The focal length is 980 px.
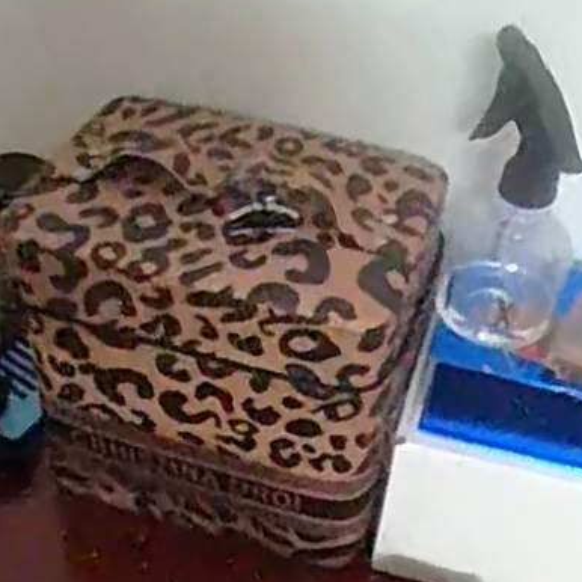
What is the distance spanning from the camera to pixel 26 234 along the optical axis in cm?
56.8

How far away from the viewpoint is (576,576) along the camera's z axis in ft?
2.09

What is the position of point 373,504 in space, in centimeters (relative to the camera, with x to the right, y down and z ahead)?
(5.5, 14.2, 64.3)

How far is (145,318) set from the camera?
565mm

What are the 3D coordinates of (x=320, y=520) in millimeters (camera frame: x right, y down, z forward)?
(20, 154, 647)

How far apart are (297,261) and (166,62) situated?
342 mm

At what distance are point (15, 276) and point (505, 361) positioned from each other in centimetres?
29.2

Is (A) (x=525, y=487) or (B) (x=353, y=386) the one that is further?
(A) (x=525, y=487)

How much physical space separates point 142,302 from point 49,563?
0.29 meters

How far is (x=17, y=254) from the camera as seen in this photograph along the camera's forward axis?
573mm

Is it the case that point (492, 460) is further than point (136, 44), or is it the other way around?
point (136, 44)

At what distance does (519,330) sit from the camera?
1.925 ft

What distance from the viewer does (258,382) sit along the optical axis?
22.42 inches

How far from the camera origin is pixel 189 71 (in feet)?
2.84

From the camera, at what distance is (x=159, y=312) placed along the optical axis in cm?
55.8

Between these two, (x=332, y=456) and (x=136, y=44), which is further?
(x=136, y=44)

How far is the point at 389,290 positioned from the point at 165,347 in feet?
0.44

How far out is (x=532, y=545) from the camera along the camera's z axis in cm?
63.5

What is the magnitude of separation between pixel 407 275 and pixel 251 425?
0.14 m

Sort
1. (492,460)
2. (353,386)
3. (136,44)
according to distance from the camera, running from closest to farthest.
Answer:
1. (353,386)
2. (492,460)
3. (136,44)

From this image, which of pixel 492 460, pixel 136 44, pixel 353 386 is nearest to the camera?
pixel 353 386

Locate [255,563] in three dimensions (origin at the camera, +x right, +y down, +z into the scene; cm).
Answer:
(-2.5, 19.5, 68.8)

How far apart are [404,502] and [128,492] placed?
7.90 inches
